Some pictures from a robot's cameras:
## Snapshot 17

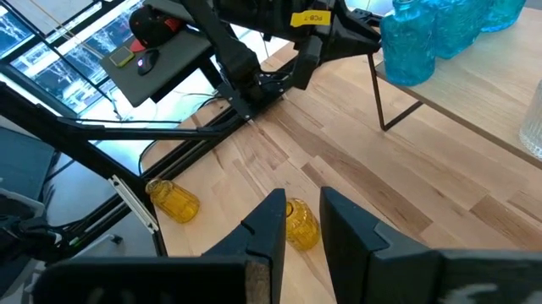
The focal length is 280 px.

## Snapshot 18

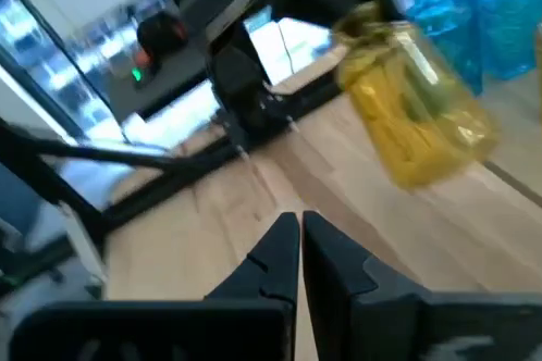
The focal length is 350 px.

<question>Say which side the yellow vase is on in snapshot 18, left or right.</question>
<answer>right</answer>
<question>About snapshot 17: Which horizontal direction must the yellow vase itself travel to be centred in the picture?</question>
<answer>right</answer>
